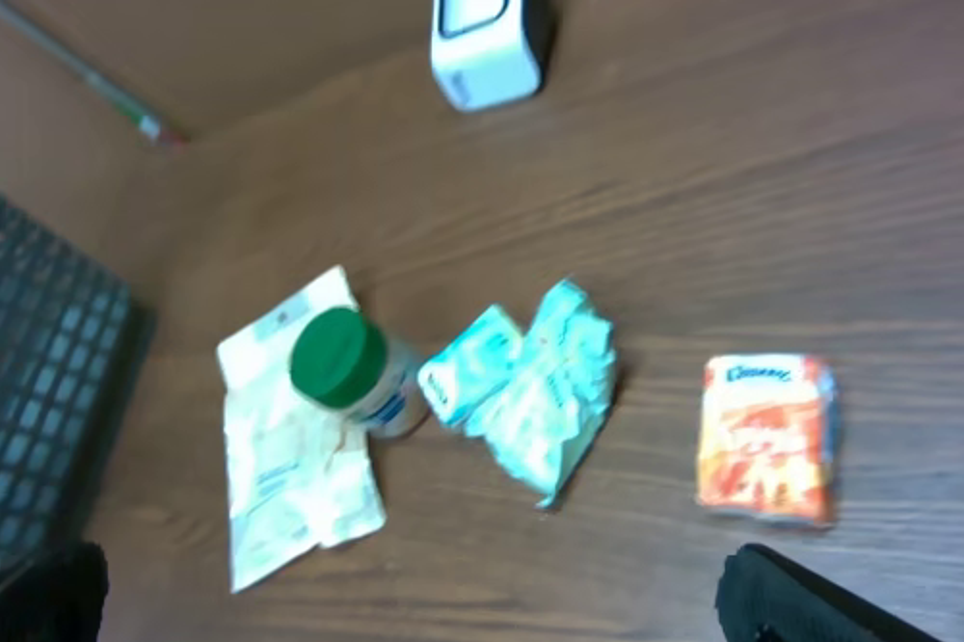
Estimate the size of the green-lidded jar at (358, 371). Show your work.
Physical size ≈ 10.0 cm
Edge pixels: (302, 334), (424, 415)
Apparent size = √((424 − 302)² + (415 − 334)²) = 146 px
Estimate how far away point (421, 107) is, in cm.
62.8
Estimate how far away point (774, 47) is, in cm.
41.2
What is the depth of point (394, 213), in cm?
57.4
